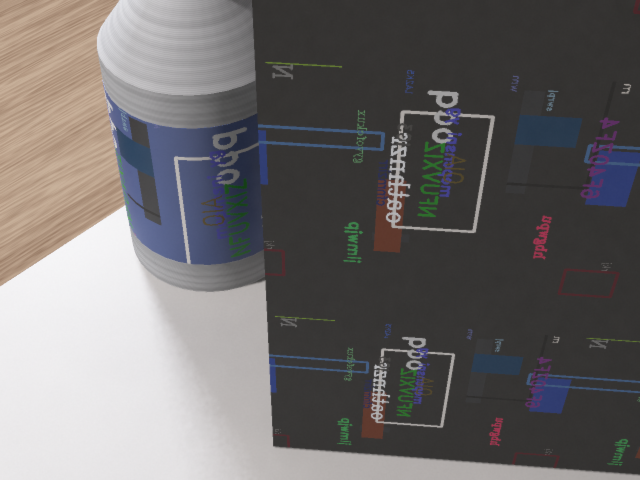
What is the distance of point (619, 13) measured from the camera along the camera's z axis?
204 mm

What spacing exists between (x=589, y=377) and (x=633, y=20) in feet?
0.395

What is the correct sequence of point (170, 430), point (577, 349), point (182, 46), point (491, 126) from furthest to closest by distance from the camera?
1. point (170, 430)
2. point (182, 46)
3. point (577, 349)
4. point (491, 126)

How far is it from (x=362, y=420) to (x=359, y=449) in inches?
0.65

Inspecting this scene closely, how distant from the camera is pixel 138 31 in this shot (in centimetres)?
31.2

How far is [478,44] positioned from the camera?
21.2cm

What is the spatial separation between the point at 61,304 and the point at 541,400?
179mm

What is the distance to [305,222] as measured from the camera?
0.833ft

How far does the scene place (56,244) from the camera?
57.90 inches

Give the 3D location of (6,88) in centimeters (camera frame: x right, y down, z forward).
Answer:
(-54.0, -26.1, 173.0)

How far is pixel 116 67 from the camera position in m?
0.318

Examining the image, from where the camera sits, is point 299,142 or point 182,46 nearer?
point 299,142

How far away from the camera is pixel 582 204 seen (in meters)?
0.242

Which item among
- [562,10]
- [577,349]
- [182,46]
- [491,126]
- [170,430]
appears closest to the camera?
[562,10]

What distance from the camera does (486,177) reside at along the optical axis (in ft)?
0.781

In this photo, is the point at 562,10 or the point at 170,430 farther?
the point at 170,430

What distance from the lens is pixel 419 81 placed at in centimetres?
22.0

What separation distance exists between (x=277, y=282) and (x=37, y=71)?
1.600 meters

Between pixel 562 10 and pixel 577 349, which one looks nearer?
pixel 562 10

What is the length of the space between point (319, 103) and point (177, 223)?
5.43 inches

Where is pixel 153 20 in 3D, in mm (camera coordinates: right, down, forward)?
(-51, -68, 310)

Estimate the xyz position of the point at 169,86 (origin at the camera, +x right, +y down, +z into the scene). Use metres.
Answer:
(-0.047, -0.048, 0.311)

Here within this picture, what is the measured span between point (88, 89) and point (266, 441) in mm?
1485
